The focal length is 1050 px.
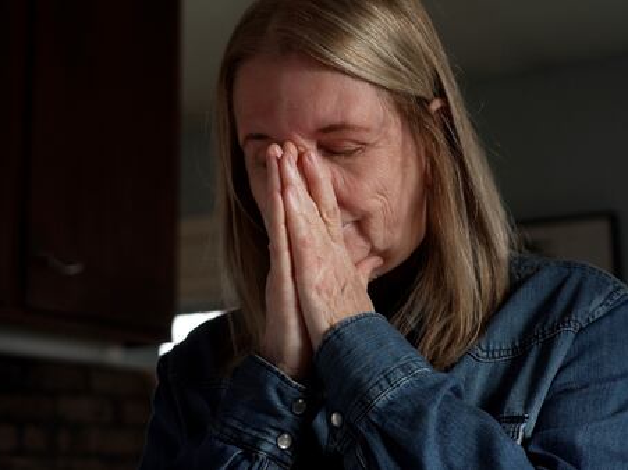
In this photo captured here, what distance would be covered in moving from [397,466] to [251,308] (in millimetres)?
278

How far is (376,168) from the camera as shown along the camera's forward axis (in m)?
0.88

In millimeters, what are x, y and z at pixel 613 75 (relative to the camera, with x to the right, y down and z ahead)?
(949, -506, 3316)

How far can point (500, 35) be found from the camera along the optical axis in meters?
3.14

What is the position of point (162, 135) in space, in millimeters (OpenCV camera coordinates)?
(-302, -198, 2083)

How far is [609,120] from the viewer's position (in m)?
3.30

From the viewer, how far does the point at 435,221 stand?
0.93 metres

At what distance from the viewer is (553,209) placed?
337 centimetres

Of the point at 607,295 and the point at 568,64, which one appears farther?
the point at 568,64

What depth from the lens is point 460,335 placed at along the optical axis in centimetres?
88

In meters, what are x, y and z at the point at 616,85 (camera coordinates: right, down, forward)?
(0.96, -0.47, 3.31)

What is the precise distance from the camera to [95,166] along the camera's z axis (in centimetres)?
188

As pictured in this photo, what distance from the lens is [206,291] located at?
3.76 meters

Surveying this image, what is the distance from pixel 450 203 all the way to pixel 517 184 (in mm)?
2582

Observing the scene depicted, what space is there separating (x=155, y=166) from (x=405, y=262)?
45.4 inches

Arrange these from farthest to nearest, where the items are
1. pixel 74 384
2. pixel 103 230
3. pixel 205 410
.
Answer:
pixel 74 384
pixel 103 230
pixel 205 410

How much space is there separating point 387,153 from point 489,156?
8.81 ft

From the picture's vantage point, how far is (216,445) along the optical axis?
2.73 feet

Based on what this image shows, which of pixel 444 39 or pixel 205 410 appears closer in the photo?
pixel 205 410

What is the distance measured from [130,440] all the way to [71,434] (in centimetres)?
23

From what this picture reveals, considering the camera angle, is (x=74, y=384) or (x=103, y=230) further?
(x=74, y=384)

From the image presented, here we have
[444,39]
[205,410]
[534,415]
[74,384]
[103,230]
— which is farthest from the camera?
[444,39]

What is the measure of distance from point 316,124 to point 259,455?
0.27 m
